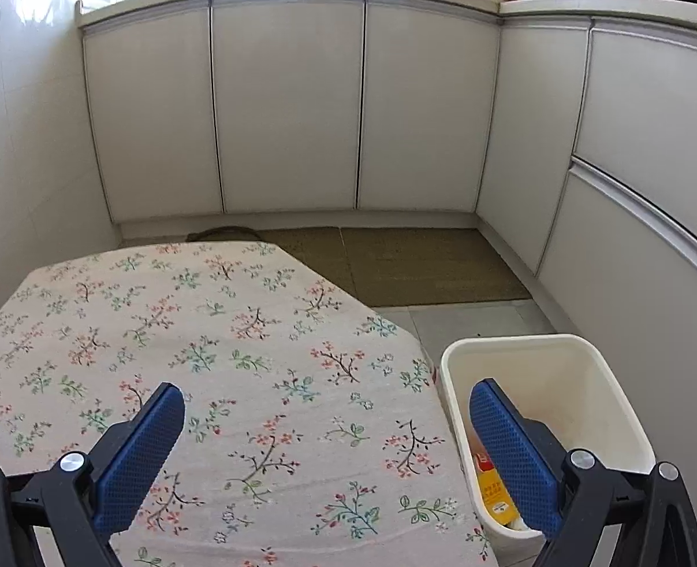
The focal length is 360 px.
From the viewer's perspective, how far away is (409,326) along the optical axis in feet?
2.570

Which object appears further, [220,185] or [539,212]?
[220,185]

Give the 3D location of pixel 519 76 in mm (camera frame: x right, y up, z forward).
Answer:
(463, 550, 753)

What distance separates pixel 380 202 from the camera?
1.065 meters

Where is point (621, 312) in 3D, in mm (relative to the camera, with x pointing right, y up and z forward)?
(511, -52, 518)

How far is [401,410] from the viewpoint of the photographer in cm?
30.0

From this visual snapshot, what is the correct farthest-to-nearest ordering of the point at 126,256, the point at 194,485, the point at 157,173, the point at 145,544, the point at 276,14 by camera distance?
the point at 157,173
the point at 276,14
the point at 126,256
the point at 194,485
the point at 145,544

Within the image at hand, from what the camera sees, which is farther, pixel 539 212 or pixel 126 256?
pixel 539 212

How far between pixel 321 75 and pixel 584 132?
65.3 cm

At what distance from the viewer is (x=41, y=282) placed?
0.409m

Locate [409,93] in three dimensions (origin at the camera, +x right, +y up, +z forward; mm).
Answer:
(174, 522, 873)

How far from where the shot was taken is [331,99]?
2.825 ft

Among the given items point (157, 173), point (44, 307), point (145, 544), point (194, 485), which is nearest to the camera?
point (145, 544)

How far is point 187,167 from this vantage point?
35.88 inches

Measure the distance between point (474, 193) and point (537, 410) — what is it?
31.92 inches

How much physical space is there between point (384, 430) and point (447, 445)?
56 mm

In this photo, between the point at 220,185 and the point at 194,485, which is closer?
the point at 194,485

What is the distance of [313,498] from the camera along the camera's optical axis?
0.752 ft

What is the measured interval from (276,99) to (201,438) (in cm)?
85.0

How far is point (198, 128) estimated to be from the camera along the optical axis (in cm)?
85.0

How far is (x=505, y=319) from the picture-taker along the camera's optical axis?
0.818 meters

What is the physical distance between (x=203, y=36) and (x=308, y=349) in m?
0.853

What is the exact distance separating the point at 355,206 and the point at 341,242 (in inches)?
4.73
